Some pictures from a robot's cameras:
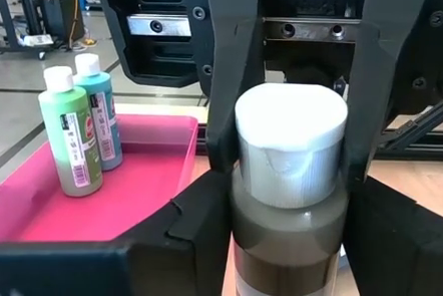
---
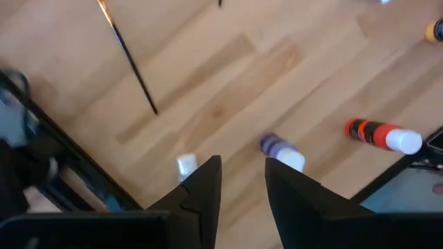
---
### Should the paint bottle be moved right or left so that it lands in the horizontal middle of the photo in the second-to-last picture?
right

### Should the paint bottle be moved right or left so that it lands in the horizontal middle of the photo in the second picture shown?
left

